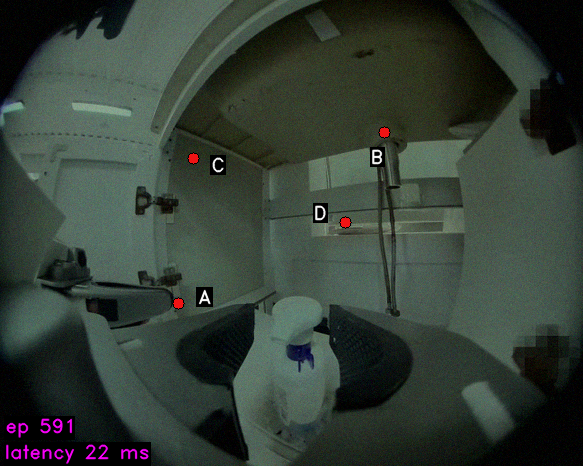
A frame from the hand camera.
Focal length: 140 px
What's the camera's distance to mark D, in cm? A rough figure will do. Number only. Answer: 54
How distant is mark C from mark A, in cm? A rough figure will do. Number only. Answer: 39
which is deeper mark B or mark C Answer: mark C
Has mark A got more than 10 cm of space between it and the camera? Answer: yes
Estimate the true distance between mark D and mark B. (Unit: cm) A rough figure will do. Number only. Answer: 38
